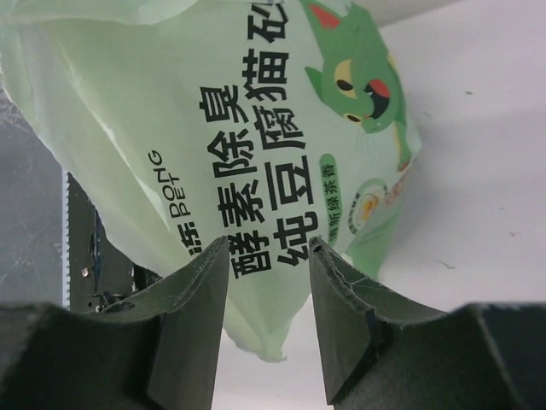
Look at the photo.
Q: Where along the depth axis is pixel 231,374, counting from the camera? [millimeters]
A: 364
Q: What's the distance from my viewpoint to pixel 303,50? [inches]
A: 6.9
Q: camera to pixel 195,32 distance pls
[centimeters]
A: 16.6
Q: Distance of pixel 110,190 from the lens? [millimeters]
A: 161
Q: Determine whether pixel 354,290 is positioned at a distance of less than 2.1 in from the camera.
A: No.
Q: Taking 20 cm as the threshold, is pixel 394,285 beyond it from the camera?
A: Yes.
